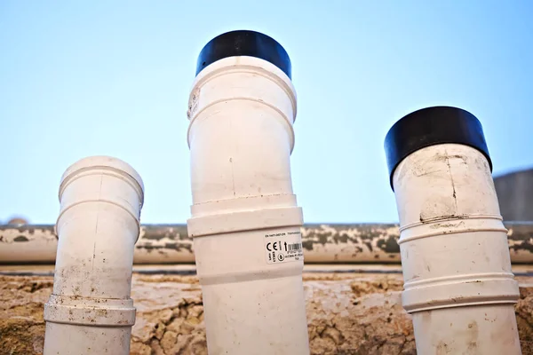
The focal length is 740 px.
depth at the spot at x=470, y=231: 34 inches
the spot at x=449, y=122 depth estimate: 36 inches
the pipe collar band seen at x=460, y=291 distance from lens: 34 inches
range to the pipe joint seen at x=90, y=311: 36 inches
